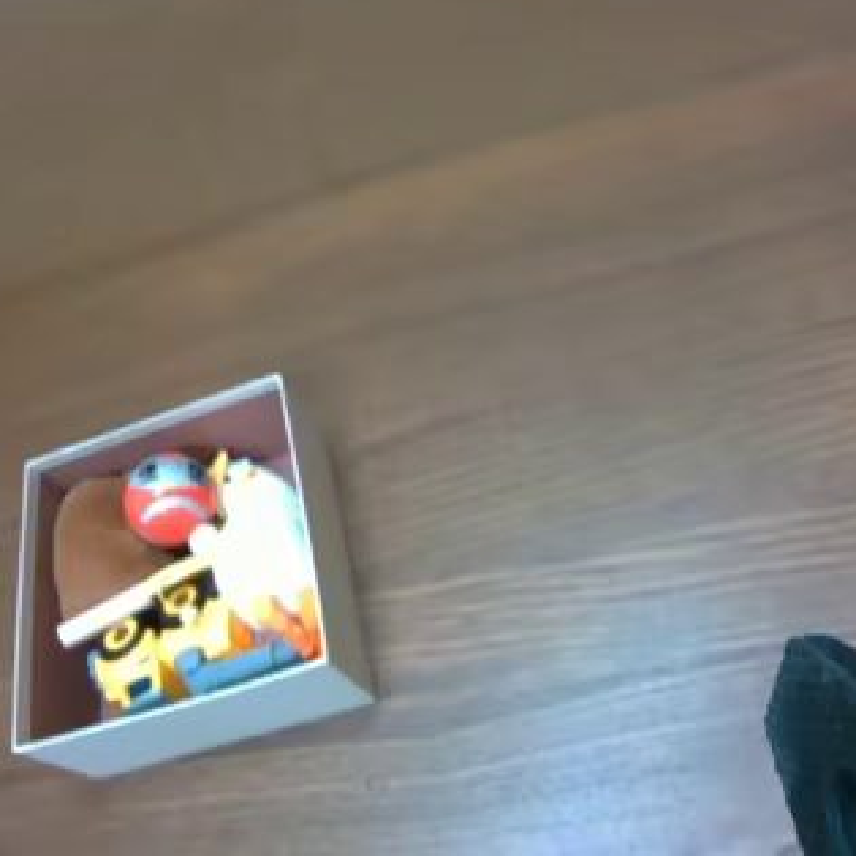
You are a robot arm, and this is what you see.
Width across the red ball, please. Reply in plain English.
Just about 0.057m.
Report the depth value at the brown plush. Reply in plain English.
Close to 0.559m.
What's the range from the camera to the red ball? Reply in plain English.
Roughly 0.554m from the viewpoint.
